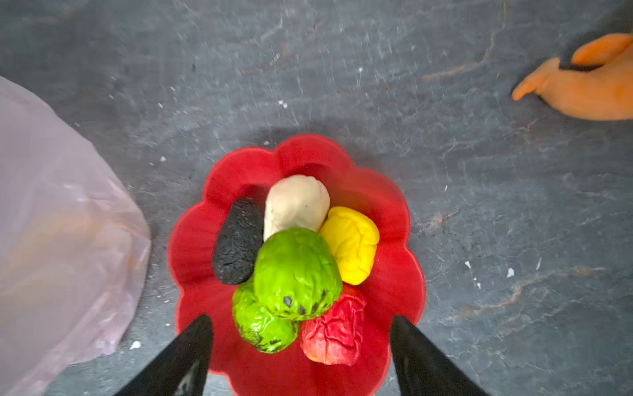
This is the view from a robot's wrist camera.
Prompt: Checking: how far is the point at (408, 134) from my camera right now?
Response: About 27.8 centimeters.

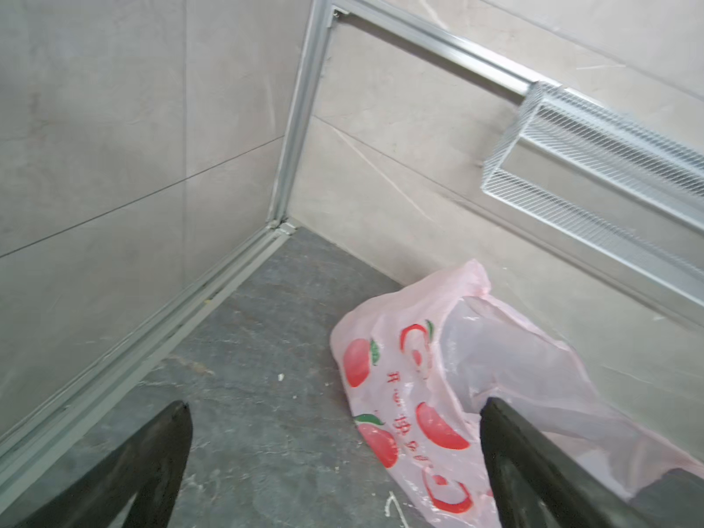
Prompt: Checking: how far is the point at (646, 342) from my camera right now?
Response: About 60.3 centimeters.

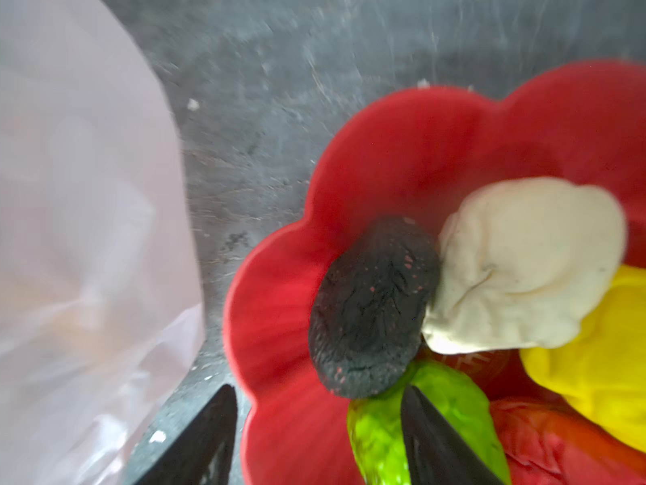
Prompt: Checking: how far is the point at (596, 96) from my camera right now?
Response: About 10.6 centimeters.

